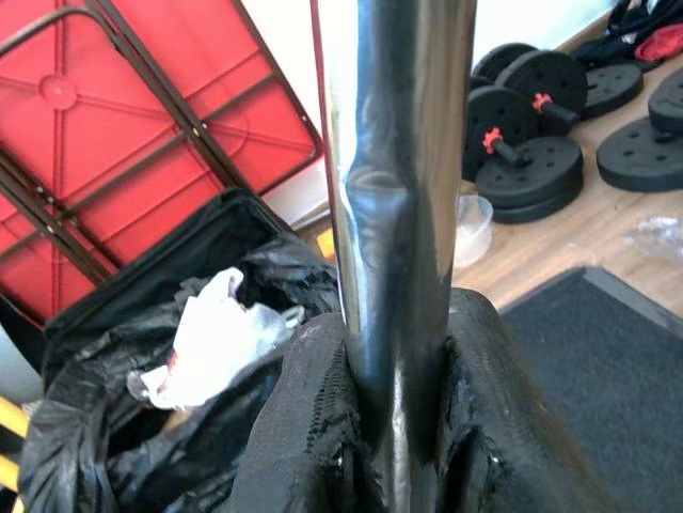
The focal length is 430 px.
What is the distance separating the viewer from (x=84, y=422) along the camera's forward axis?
23.99 inches

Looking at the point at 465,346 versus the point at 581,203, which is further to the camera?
the point at 581,203

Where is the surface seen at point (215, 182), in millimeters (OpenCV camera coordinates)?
(-314, -174, 1080)

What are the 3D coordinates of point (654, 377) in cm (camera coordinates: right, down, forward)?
(37.9, 15.1, 52.2)

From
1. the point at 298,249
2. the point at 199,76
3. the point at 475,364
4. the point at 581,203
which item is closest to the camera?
the point at 475,364

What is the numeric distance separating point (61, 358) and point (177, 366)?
0.791ft

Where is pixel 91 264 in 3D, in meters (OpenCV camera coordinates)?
(-0.588, 0.028, 1.018)

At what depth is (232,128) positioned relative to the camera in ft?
3.425

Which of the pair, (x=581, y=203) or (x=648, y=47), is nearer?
(x=581, y=203)

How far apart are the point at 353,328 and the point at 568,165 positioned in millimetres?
882

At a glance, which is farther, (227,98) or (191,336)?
(227,98)

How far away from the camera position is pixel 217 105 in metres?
1.014

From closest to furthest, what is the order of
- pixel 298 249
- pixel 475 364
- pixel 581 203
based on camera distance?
pixel 475 364 → pixel 298 249 → pixel 581 203

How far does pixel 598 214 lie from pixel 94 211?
42.79 inches

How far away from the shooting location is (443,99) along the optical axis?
0.078 m

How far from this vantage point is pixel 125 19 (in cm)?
85.9

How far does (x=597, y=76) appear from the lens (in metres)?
1.066

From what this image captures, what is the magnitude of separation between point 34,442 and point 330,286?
480 millimetres

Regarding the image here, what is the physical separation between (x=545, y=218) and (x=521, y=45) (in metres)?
0.489

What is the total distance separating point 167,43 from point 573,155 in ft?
2.880

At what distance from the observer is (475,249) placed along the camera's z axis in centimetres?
84.1

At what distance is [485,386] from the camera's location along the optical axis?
0.062 m

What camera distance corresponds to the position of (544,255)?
0.771 m
